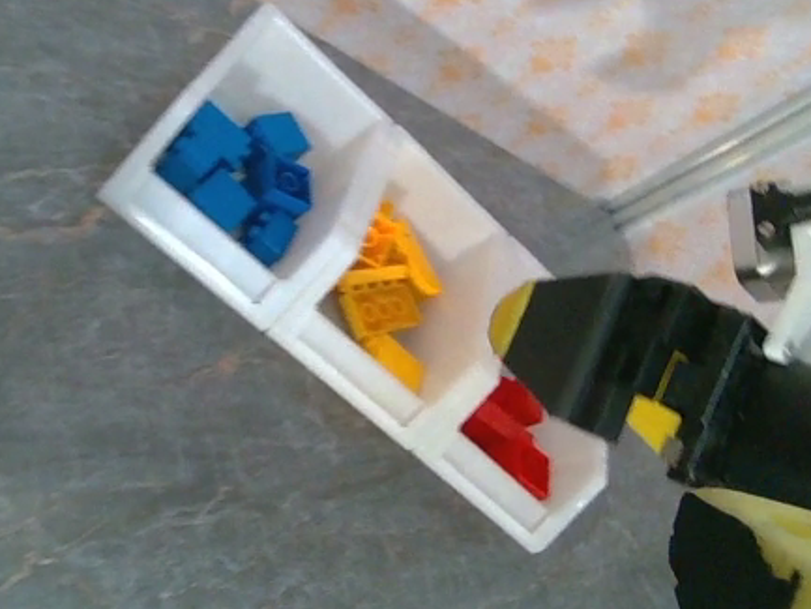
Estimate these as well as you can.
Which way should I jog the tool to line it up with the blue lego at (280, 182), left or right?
left

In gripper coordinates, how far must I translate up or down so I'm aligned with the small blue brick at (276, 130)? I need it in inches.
2.7in down

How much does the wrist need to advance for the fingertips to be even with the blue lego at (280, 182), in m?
0.372m

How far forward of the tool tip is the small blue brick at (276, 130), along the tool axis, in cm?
42.0cm

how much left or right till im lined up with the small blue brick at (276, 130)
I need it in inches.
0.9in left

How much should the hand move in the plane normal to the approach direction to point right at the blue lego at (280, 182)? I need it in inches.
0.7in left and 3.5in down

